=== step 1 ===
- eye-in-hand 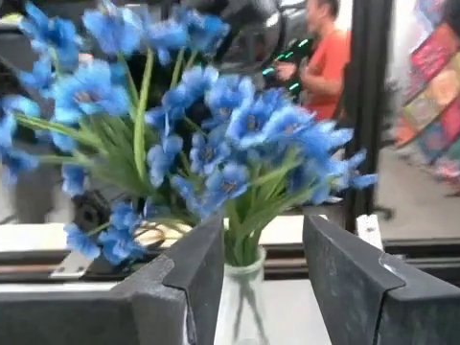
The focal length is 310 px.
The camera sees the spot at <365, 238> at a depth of 39 centimetres.
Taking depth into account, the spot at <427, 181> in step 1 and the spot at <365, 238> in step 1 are 281 centimetres apart.
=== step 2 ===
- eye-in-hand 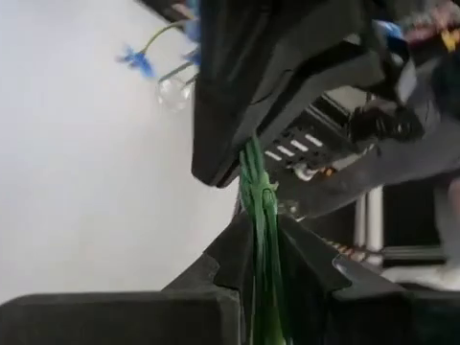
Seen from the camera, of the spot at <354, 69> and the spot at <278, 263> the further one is the spot at <354, 69>.
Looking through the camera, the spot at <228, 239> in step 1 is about 23 centimetres away.
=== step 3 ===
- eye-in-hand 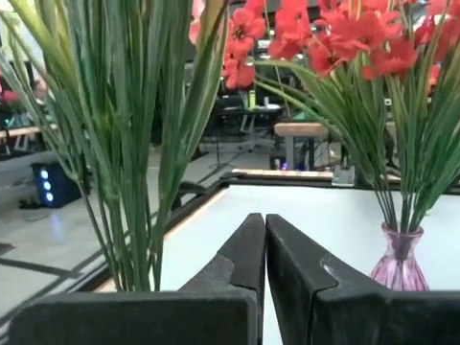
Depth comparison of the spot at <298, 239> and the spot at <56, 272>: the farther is the spot at <56, 272>.
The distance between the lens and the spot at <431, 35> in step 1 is 274 centimetres.
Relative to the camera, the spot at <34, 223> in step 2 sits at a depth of 31 centimetres.
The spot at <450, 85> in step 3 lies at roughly 23 centimetres from the camera.
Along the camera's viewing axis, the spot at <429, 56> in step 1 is 278 centimetres out.
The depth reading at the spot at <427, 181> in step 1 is 271 centimetres.
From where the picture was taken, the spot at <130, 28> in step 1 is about 22 centimetres away.
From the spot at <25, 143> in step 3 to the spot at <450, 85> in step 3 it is 369 centimetres.
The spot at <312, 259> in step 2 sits 7 centimetres from the camera.
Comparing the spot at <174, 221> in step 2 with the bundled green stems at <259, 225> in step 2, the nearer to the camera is the bundled green stems at <259, 225> in step 2.
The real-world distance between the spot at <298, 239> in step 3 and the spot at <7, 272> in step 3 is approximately 259 centimetres.
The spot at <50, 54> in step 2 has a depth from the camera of 35 centimetres.
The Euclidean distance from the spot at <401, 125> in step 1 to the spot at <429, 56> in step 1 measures 71 centimetres.
